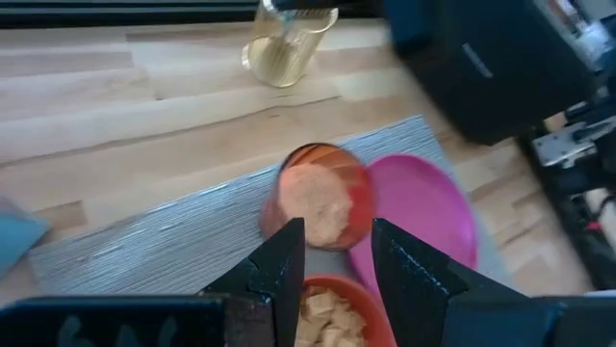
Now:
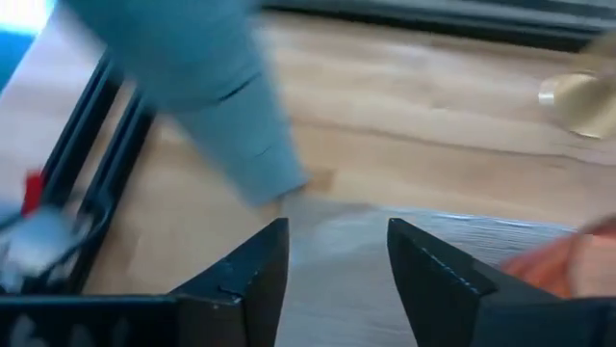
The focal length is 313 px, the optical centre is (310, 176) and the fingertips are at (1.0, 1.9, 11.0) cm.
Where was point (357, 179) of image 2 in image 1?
[110, 199]
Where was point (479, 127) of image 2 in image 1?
[206, 104]
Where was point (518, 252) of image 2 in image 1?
[270, 192]
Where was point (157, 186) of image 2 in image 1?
out of view
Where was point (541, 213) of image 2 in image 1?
[276, 155]
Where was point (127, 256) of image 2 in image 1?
out of view
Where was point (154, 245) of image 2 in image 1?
out of view
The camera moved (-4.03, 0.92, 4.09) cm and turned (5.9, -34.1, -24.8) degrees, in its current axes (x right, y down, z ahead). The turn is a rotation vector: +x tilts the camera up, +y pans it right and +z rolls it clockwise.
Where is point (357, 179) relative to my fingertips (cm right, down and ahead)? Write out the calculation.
Match in image 1: (110, 199)
Lens distortion: small
Without the rotation = (110, 199) rotated by (-5.9, 34.1, 24.8) degrees = (314, 189)
Parallax in x = 314 − 357 = -43 px
Pixels from centre = 314 − 310 = 4 px
Depth = (focal length × move right − pixels from centre × move ahead) / parallax = (313 × (-4.03) − 4 × 4.09) / (-43) = (-1261.39 − 16.36) / (-43) = -1277.75 / (-43) = 29.7 cm
Right of the camera = (x − centre x) × depth / focal length = (357 − 310) × 29.7 / 313 = 4.5 cm
Down from the camera = (y − centre y) × depth / focal length = (179 − 176) × 29.7 / 313 = 0.3 cm
From the fingertips = (right, down, depth) − fingertips = (4.5, 0.3, 29.7) − (1.0, 1.9, 11.0) = (3.5, -1.6, 18.7) cm
If I closed now, would that point be between the fingertips? no
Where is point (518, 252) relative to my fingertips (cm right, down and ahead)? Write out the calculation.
Match in image 1: (270, 192)
Lens distortion: small
Without the rotation = (270, 192) rotated by (-5.9, 34.1, 24.8) degrees = (451, 251)
Parallax in x = 451 − 518 = -67 px
Pixels from centre = 451 − 310 = 141 px
Depth = (focal length × move right − pixels from centre × move ahead) / parallax = (313 × (-4.03) − 141 × 4.09) / (-67) = (-1261.39 − 576.69) / (-67) = -1838.08 / (-67) = 27.4 cm
Right of the camera ≈ 18.4 cm
Down from the camera ≈ 6.7 cm
From the fingertips = (right, down, depth) − fingertips = (18.4, 6.7, 27.4) − (1.0, 1.9, 11.0) = (17.4, 4.8, 16.4) cm
If I closed now, would that point be between the fingertips? no
